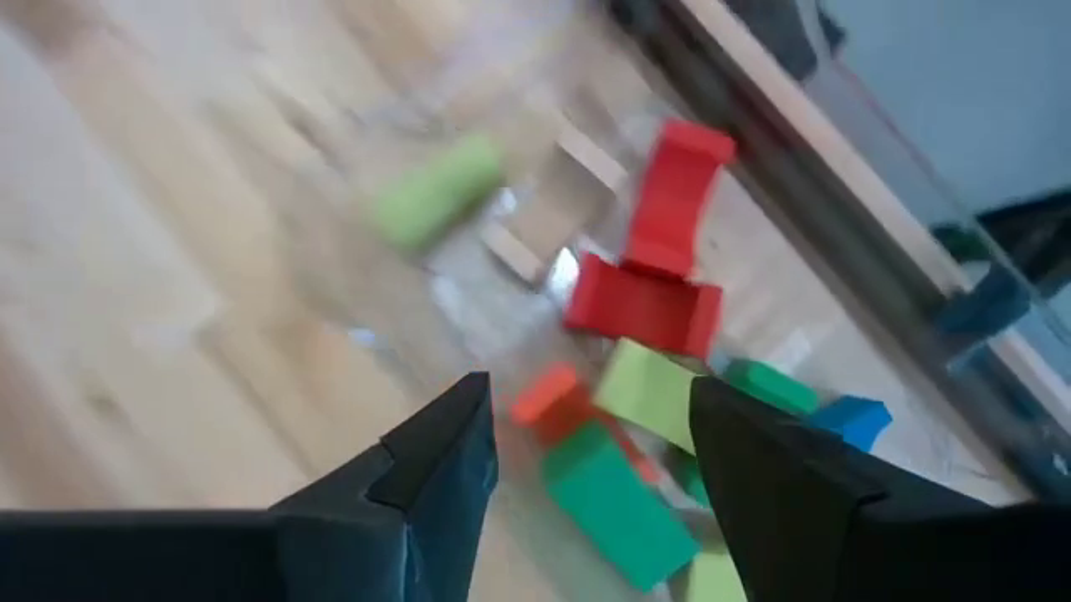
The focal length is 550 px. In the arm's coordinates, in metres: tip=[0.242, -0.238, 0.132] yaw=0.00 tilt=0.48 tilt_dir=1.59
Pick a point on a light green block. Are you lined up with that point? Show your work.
Light green block: at (645, 387)
Where the gripper would land: (574, 383)
Error right in the image: about 0.028 m
Error up in the image: about -0.002 m
Image right, in the arm's axes = (cos(yaw), sin(yaw)) = (cos(0.00), sin(0.00)) = (1.000, 0.000)
Image up, in the arm's axes = (-sin(yaw), cos(yaw)) = (0.000, 1.000)
Move = error right * image right + error up * image up = 0.028 * (1.000, 0.000) + (-0.002) * (0.000, 1.000) = (0.028, -0.002) m
Goal = tip + move = (0.242, -0.238) + (0.028, -0.002) = (0.270, -0.240) m
Distance to move = sqrt(0.028^2 + (-0.002)^2) = 0.028 m
Lined up (within 0.02 m)? 0.028 >= 0.02, so no
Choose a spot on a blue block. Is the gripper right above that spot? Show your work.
Blue block: at (854, 417)
Where the gripper would land: (574, 383)
Error right in the image: about 0.110 m
Error up in the image: about -0.013 m
Image right, in the arm's axes = (cos(yaw), sin(yaw)) = (cos(0.00), sin(0.00)) = (1.000, 0.000)
Image up, in the arm's axes = (-sin(yaw), cos(yaw)) = (0.000, 1.000)
Move = error right * image right + error up * image up = 0.110 * (1.000, 0.000) + (-0.013) * (0.000, 1.000) = (0.110, -0.013) m
Goal = tip + move = (0.242, -0.238) + (0.110, -0.013) = (0.352, -0.251) m
Distance to move = sqrt(0.110^2 + (-0.013)^2) = 0.111 m
Lined up (within 0.02 m)? 0.111 >= 0.02, so no
